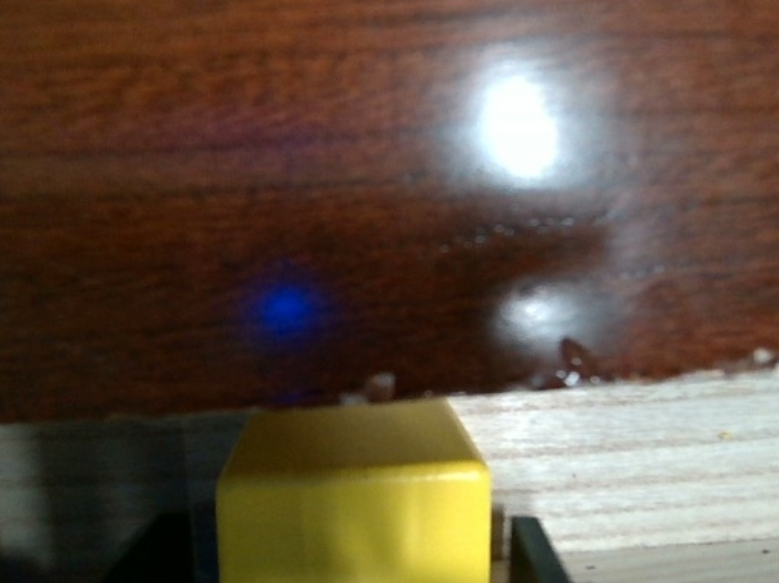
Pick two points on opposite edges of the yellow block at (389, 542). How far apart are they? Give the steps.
Physical size: about 4.6 cm
Edges: (219, 542), (488, 542)
Size in pixels = 488 - 219 = 269 px
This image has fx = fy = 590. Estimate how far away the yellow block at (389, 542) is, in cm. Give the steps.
Distance from the camera = focal length * physical size / size in pixels = 590 * 4.6 / 269 = 10.1 cm
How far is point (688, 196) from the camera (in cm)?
6.2
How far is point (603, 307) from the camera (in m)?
0.062
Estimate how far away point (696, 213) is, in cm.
6.2
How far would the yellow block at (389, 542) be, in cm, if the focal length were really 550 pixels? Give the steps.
Distance from the camera = focal length * physical size / size in pixels = 550 * 4.6 / 269 = 9.4 cm
